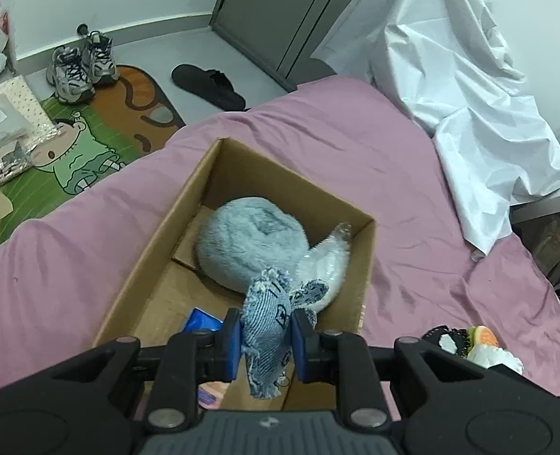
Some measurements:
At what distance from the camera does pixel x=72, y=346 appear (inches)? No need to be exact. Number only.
9

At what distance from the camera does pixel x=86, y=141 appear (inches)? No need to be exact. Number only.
32

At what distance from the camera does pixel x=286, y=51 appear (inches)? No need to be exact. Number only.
48

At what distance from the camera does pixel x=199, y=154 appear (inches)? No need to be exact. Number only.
14

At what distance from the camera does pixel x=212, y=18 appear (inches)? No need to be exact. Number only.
53

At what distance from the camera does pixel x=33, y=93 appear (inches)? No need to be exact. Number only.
31

